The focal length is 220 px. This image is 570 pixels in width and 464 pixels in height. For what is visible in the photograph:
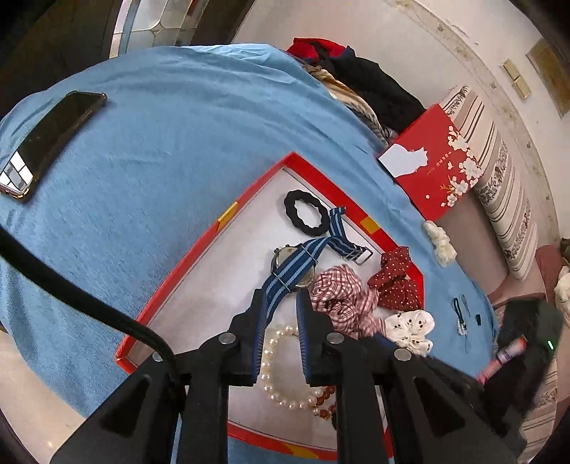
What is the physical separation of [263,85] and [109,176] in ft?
1.171

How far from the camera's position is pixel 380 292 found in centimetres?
21.9

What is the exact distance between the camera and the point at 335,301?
0.551 feet

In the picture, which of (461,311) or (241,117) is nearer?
(241,117)

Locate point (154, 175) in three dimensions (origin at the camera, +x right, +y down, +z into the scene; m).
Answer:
(-0.116, -0.057, 0.166)

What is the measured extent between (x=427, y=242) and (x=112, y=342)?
1.800 ft

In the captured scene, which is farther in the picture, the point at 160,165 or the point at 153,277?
the point at 160,165

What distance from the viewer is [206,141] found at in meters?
0.216

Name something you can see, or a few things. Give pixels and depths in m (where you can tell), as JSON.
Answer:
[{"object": "cream hair clip", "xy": [440, 243], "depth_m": 0.415}, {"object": "red box lid", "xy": [438, 167], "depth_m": 0.429}, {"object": "black hair tie", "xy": [305, 213]}, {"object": "red-rimmed tray", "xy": [192, 250], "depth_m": 0.132}, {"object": "pearl bracelet", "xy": [274, 371]}, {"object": "striped watch", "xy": [292, 268], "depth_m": 0.179}]

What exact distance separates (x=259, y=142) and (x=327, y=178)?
9.8 cm

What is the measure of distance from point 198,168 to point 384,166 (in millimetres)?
457

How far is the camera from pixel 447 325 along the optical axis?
0.337 meters

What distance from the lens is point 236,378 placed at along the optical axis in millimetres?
65

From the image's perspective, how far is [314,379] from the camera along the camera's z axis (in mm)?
68

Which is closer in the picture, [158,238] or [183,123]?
[158,238]

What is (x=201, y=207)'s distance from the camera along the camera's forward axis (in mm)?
179

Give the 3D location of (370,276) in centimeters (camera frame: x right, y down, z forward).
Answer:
(10.6, 4.5, 25.1)

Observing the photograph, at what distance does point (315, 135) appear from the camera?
1.157ft
